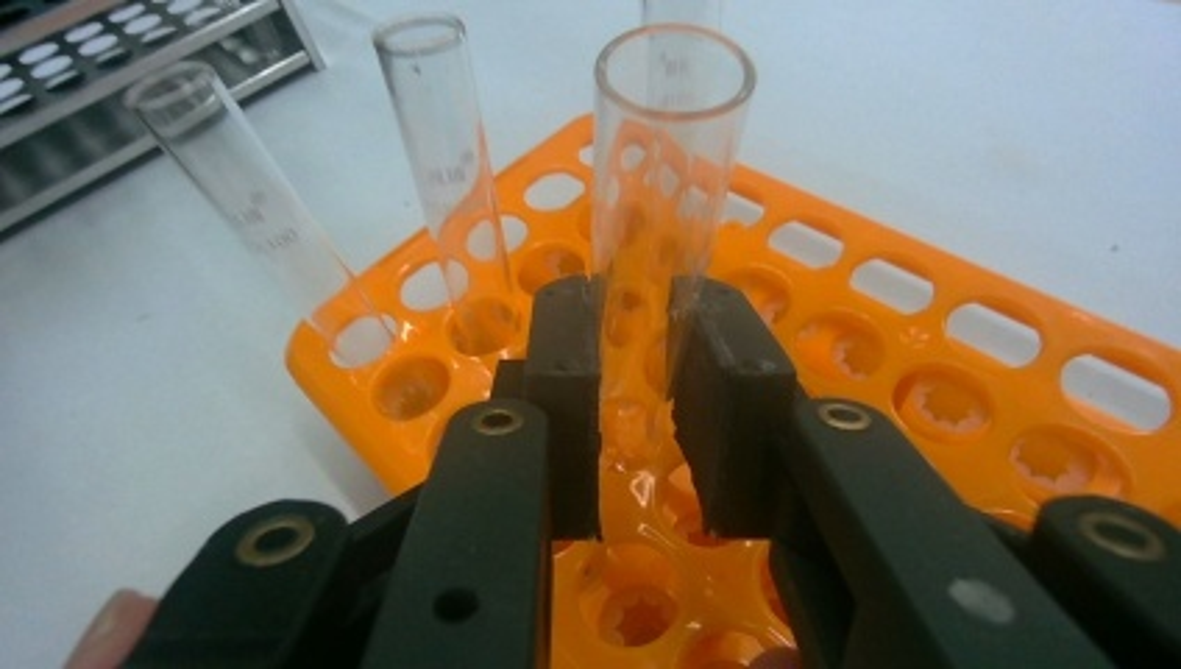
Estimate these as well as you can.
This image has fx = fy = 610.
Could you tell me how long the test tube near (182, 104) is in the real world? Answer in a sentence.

Along its longest axis, the test tube near (182, 104) measures 2.8 in.

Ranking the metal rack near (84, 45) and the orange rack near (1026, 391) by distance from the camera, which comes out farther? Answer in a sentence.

Seen from the camera, of the metal rack near (84, 45) and the orange rack near (1026, 391) the further one is the metal rack.

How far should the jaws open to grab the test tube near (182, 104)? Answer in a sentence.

The true width of the test tube near (182, 104) is 0.5 in.

